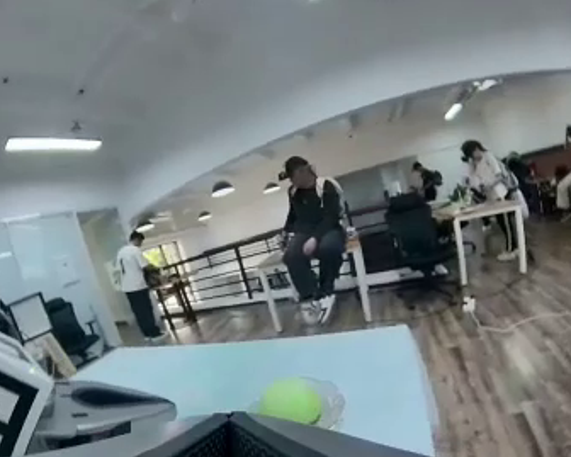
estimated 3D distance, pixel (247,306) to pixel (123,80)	3.73m
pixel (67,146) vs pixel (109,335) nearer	pixel (67,146)
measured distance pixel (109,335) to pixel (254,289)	2.52m
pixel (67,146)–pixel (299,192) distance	2.78m
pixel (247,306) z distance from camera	3.75m
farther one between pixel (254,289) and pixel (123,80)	pixel (254,289)
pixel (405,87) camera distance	2.79m
